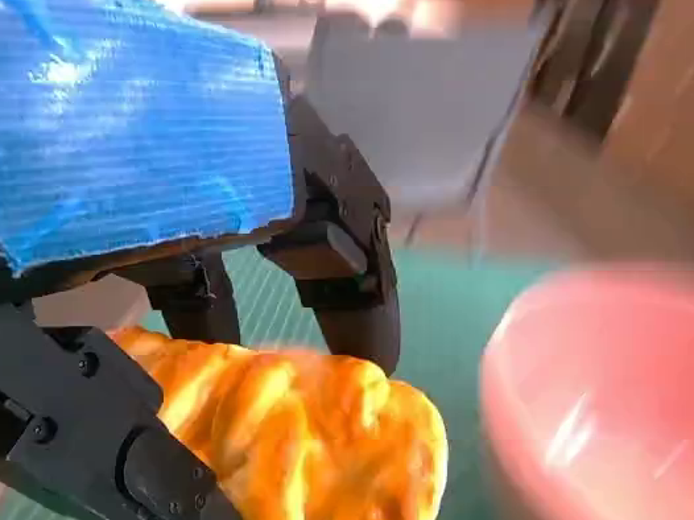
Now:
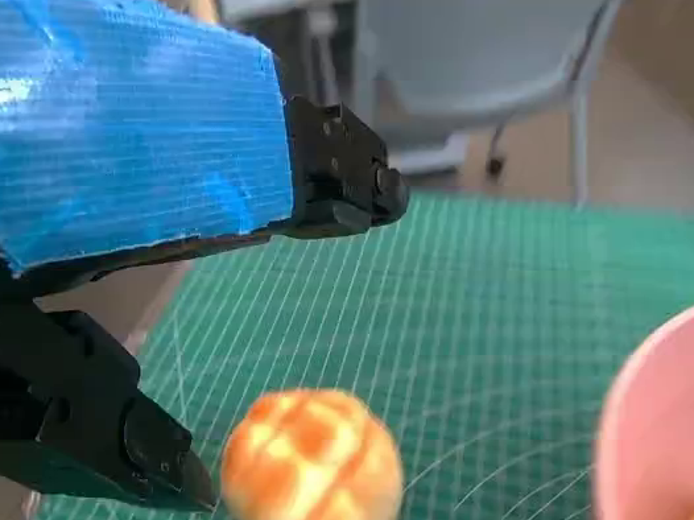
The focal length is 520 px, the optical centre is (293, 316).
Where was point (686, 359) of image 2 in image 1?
[540, 331]
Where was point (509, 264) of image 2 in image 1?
[427, 298]
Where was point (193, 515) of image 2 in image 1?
hidden
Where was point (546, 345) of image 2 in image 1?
[454, 352]
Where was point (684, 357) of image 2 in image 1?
[539, 329]
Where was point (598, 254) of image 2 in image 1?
[490, 295]
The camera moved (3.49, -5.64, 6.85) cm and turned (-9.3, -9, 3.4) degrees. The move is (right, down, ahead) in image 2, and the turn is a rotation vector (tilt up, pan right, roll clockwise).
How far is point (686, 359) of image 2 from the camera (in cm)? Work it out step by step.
In image 1: (540, 331)
Lens distortion: small
Without the rotation = (540, 331) rotated by (9.3, 9, -3.4) degrees = (651, 224)
Shift in y = 224 − 359 = -135 px
Pixels from centre = 224 − 316 = -92 px
Depth = (focal length × move down − pixels from centre × move ahead) / shift = (520 × (-5.64) − (-92) × 6.85) / (-135) = (-2932.8 − (-630.2)) / (-135) = -2302.6 / (-135) = 17.1 cm
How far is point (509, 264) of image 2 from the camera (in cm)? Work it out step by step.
In image 1: (427, 298)
Lens distortion: small
Without the rotation = (427, 298) rotated by (9.3, 9, -3.4) degrees = (519, 197)
Shift in y = 197 − 264 = -67 px
Pixels from centre = 197 − 316 = -119 px
Depth = (focal length × move down − pixels from centre × move ahead) / shift = (520 × (-5.64) − (-119) × 6.85) / (-67) = (-2932.8 − (-815.15)) / (-67) = -2117.65 / (-67) = 31.6 cm
